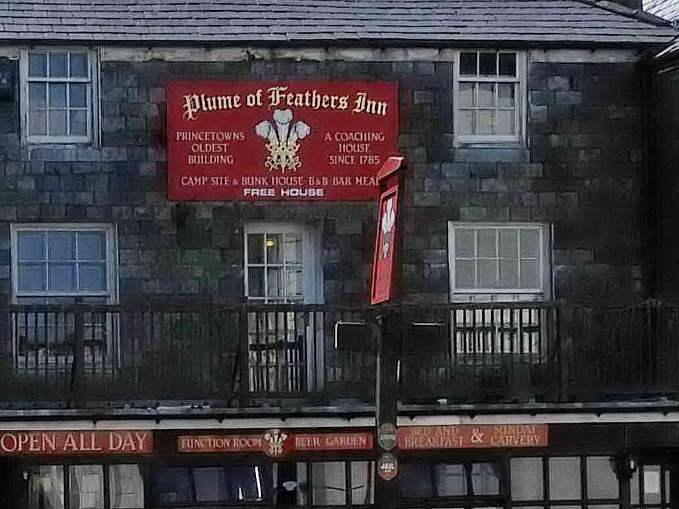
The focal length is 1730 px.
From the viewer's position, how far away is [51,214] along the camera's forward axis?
17997 millimetres

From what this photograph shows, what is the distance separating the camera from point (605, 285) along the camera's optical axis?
19.1m

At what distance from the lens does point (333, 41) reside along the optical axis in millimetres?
18249

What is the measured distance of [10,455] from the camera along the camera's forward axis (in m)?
16.7

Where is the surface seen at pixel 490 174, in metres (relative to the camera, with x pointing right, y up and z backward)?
(1.64, 0.86, -18.85)

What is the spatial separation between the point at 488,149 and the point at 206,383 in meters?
4.16

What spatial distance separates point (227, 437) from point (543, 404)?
321cm

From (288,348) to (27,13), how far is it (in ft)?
14.8

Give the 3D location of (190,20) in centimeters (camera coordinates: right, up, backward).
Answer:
(-160, 251, -1849)

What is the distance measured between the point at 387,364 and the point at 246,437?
3902mm

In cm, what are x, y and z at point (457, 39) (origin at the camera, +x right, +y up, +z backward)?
(125, 228, -1847)

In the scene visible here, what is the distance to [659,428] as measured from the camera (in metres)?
17.8

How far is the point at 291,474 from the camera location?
58.5ft

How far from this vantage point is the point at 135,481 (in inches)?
691

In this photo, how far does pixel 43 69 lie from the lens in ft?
59.5

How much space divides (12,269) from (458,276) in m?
4.81

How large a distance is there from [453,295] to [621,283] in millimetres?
1883

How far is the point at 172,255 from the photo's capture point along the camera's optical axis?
1824 centimetres
